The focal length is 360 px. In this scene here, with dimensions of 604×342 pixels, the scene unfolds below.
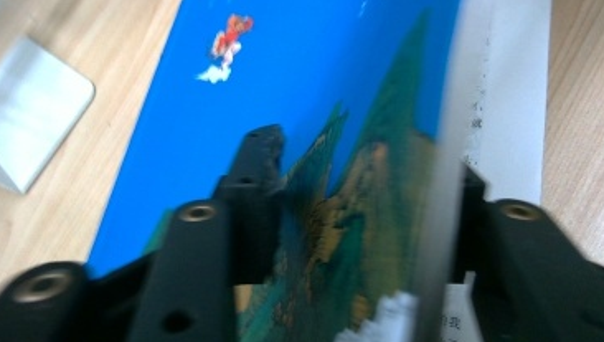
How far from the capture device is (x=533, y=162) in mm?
126

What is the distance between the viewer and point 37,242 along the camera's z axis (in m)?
0.22

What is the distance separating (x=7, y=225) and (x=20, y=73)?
5.02 inches

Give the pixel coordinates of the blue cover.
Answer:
(311, 58)

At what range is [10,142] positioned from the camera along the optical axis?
0.26 metres

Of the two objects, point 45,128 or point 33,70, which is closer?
point 45,128

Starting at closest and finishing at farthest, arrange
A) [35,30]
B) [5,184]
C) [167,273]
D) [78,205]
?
[167,273]
[78,205]
[5,184]
[35,30]

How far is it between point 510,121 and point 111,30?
0.868 feet

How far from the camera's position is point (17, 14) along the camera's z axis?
0.33 metres

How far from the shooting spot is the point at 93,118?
9.27 inches

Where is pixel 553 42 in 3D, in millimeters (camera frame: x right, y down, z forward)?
(100, -51, 137)

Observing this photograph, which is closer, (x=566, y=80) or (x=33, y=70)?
(x=566, y=80)

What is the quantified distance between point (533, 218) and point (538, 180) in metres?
0.07

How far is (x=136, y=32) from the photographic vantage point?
247 mm

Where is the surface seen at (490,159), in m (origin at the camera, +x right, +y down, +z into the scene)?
(0.071, -0.004, 0.132)

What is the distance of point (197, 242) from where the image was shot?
0.07 m

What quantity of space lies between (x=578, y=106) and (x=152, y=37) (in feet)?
0.78

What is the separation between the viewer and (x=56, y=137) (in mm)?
241
